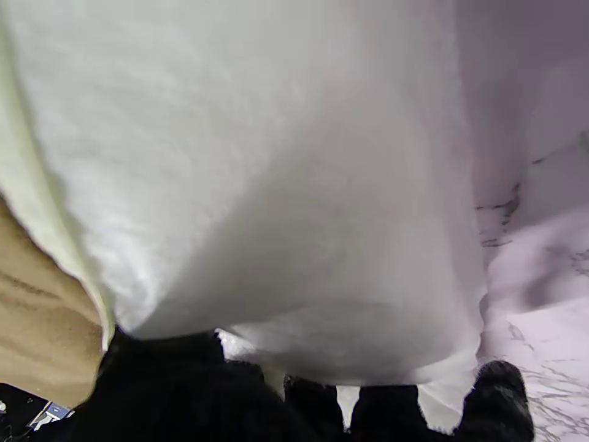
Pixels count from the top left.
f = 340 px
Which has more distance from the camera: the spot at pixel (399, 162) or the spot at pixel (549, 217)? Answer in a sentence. The spot at pixel (549, 217) is further away.
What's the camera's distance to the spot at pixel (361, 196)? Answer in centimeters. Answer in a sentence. It's about 8.5 centimeters away.
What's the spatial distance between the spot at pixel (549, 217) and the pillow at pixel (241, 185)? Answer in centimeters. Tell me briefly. About 11.1 centimeters apart.
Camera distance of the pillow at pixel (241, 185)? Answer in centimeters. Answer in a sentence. I'd say 8.2 centimeters.
